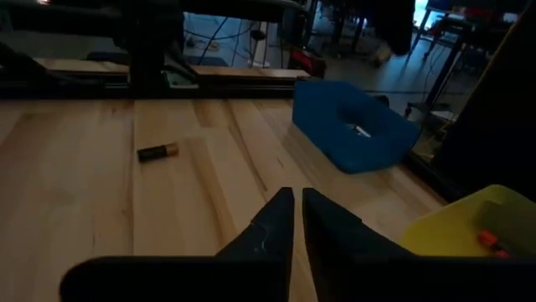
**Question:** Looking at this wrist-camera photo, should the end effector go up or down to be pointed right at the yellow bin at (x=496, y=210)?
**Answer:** down

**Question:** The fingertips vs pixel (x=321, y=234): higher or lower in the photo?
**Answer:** Higher

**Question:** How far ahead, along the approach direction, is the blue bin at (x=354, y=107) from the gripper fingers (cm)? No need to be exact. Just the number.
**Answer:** 40

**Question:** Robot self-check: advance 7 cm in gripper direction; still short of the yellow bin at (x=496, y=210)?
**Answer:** Yes

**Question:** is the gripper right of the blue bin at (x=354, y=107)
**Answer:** No

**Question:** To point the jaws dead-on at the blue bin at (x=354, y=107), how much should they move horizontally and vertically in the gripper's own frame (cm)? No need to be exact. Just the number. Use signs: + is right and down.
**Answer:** 14, 4

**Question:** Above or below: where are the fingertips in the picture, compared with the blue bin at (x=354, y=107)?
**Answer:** Below

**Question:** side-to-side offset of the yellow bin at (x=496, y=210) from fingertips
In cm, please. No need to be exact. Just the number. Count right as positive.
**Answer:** 24

